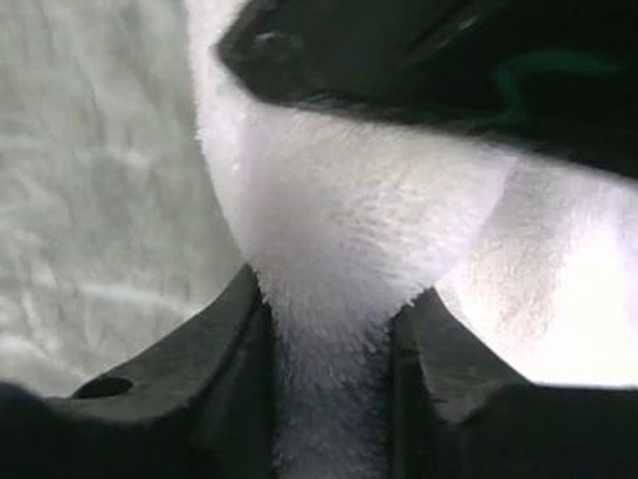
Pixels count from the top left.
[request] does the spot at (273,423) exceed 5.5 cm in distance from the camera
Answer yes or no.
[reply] yes
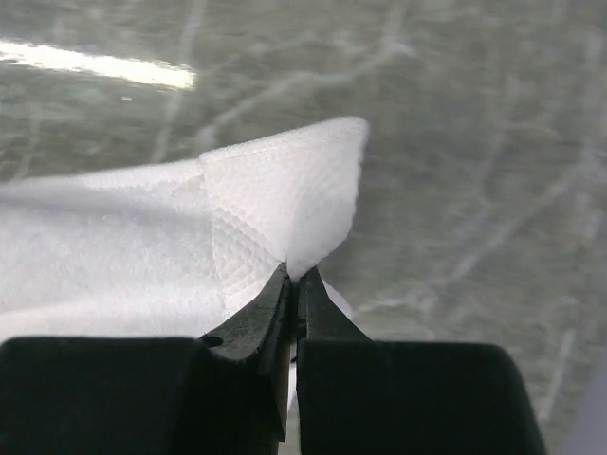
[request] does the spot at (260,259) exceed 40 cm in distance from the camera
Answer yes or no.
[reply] no
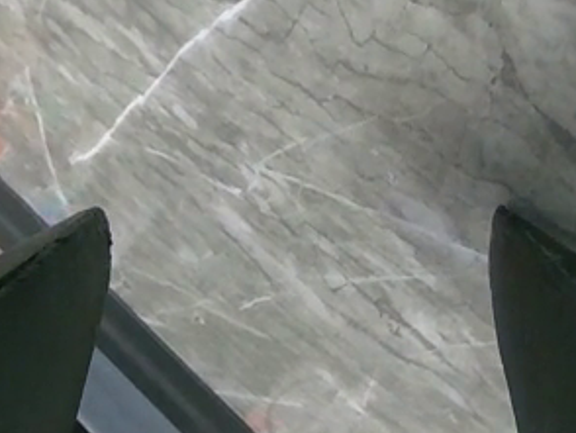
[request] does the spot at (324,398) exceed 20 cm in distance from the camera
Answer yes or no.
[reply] yes
